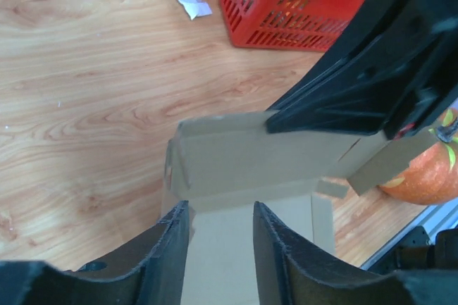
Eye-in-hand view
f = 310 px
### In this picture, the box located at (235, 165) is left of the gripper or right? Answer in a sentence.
To bring the tool in line with the box located at (235, 165), nudge it right.

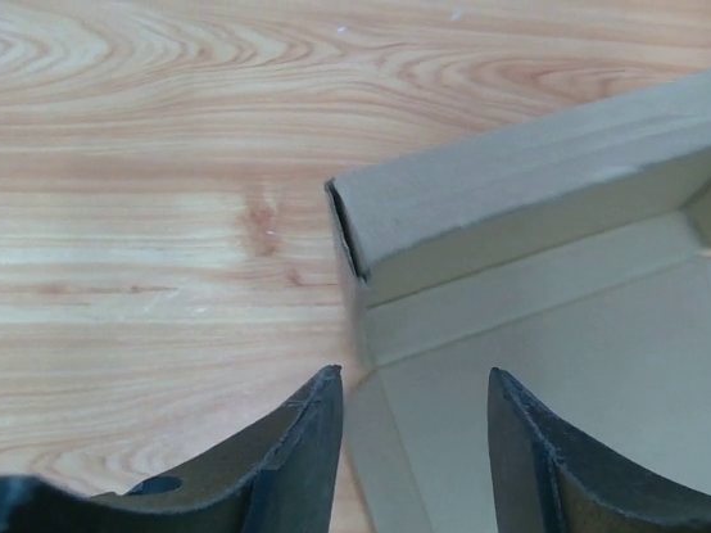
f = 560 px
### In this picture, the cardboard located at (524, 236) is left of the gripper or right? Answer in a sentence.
To bring the tool in line with the cardboard located at (524, 236), nudge it right.

